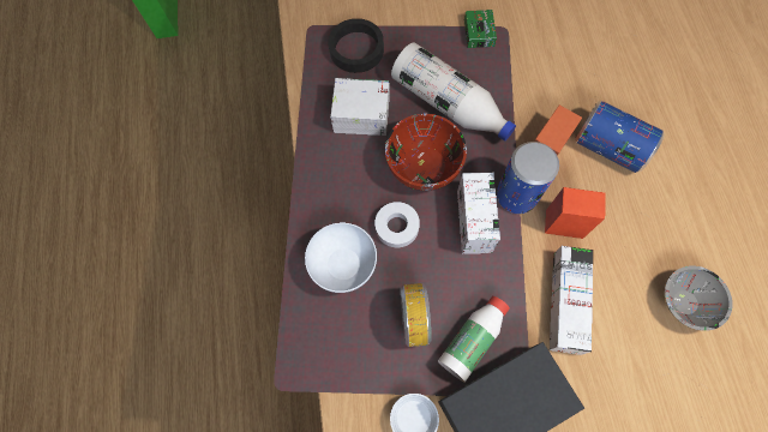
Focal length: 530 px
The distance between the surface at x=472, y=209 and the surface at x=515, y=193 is 0.068 meters.
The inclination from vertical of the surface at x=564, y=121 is 90 deg.
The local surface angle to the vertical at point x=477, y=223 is 90 deg.
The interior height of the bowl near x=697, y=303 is 0.036 meters.
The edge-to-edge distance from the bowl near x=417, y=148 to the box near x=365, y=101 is 0.021 meters.
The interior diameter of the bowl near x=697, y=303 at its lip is 0.082 meters.
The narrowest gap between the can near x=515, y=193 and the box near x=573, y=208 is 0.017 meters.
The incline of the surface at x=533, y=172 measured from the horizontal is 0 deg.
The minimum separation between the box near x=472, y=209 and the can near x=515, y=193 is 0.015 meters.
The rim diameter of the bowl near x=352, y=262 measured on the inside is 0.100 meters.
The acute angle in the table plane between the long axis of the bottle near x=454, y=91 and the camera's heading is 47 deg.
